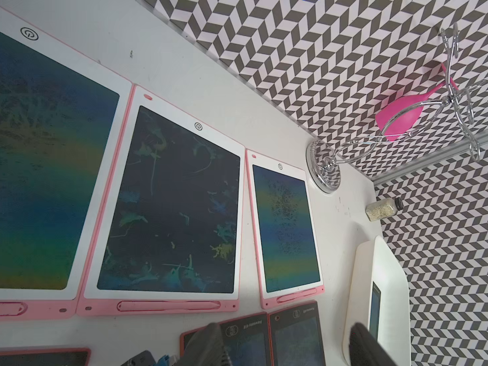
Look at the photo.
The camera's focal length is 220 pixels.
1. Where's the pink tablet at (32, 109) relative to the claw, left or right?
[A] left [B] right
A
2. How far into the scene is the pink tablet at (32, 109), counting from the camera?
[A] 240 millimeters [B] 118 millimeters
A
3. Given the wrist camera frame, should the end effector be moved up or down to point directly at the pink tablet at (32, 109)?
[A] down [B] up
B
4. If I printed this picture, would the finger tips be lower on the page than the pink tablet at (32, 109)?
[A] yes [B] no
A
